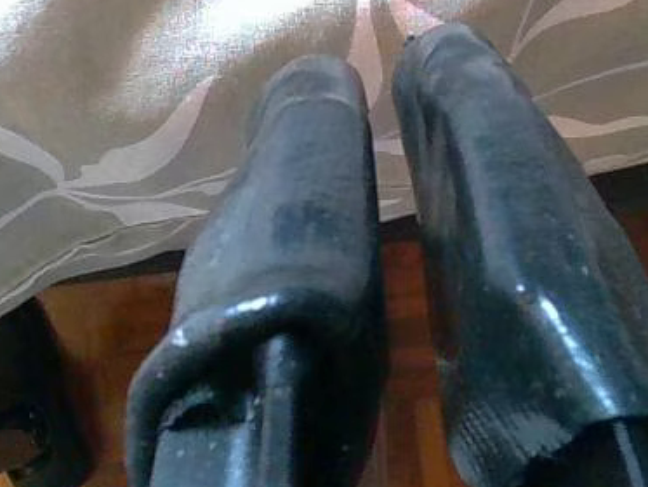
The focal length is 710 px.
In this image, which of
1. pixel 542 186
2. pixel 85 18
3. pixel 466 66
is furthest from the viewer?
pixel 85 18

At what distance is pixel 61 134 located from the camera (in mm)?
156

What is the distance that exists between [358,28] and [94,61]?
0.175 feet

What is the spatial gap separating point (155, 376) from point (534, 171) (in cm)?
4.0

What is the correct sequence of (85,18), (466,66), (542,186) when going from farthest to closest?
(85,18), (466,66), (542,186)

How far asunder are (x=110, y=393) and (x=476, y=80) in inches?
27.84

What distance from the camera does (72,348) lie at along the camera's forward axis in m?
0.731

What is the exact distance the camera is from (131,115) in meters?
0.150

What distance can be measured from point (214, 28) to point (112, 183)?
0.057 meters

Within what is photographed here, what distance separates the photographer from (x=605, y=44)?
0.487ft

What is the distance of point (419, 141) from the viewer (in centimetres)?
9.5

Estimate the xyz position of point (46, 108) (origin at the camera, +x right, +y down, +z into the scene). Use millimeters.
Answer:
(-58, -28, 147)

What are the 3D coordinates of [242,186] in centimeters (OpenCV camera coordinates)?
(-0.8, -0.6, 6.8)

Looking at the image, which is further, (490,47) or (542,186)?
(490,47)

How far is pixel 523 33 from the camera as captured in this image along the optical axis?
140 mm

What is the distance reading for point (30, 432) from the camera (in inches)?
27.17

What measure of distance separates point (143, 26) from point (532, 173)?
0.318 ft

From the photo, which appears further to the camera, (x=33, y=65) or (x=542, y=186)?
(x=33, y=65)

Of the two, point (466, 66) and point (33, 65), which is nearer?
point (466, 66)

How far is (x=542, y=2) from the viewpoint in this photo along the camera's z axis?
0.134 metres

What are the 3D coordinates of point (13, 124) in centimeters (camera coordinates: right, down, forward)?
(-6.5, -2.5, 14.9)

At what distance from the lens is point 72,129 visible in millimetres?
154

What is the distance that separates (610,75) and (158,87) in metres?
0.105
